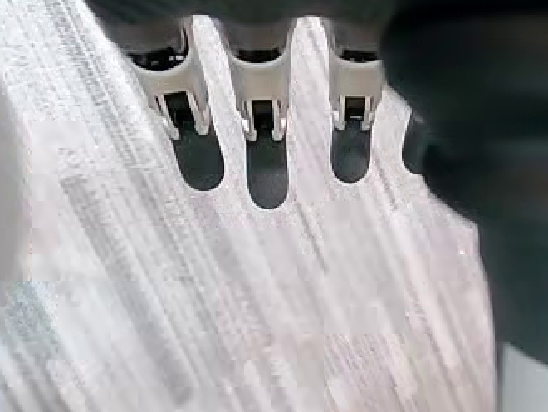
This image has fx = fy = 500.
Operator: Estimate the camera's range to point <547, 308>. Tell me briefly.
Robot: Estimated at 60 millimetres.
Operator: How far is point <15, 321> from where the picture was taken? Tell me briefly.
Robot: Estimated at 515 millimetres.
Operator: Point <477, 384> is how far from point <170, 313>? Tell me briefly.
Robot: Estimated: 567 millimetres.
Operator: Of point <176, 318> and point <477, 384>, which is a longer way from the camera? Answer in a sentence.
Robot: I'd go with point <477, 384>.
Operator: Depth of point <4, 411> from the viewer? Answer in a sentence.
Robot: I'd say 495 millimetres.
Operator: What's the distance to point <507, 339> from the camera position? Tell me briefly.
Robot: 68 millimetres, roughly.
Operator: Point <170, 313> — depth? Answer in a sentence.
Robot: It's about 594 millimetres away.
